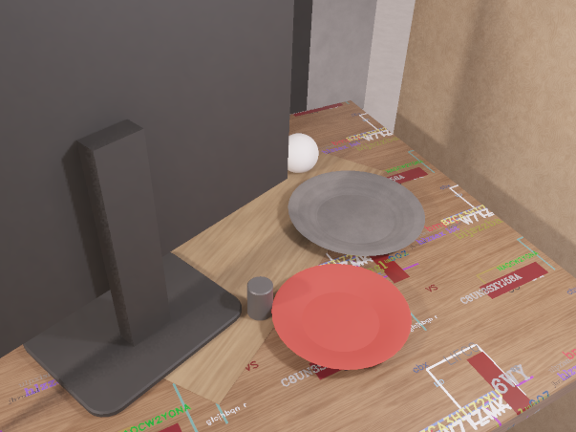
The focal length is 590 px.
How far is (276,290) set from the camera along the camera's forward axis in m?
0.790

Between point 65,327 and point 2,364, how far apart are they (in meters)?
0.076

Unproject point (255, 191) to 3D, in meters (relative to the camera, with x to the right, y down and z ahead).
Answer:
(-0.043, -0.033, 0.795)

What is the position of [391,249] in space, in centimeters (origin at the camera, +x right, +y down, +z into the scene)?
(14.7, 4.8, 83.0)

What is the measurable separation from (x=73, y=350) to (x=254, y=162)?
312 mm

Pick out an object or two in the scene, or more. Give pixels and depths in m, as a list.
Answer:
- plate (341, 316): 0.751 m
- cylinder (260, 298): 0.720 m
- ball (302, 153): 0.960 m

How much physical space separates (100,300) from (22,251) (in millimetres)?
214

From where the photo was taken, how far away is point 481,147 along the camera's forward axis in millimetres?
1117

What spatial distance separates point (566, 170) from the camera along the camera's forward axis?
3.132 ft

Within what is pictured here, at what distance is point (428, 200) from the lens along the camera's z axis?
959mm

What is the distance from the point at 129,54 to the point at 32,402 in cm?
38.7

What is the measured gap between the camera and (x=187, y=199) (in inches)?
27.40

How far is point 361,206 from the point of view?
0.931m

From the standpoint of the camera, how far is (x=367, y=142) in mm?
1093

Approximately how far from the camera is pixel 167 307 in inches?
28.11
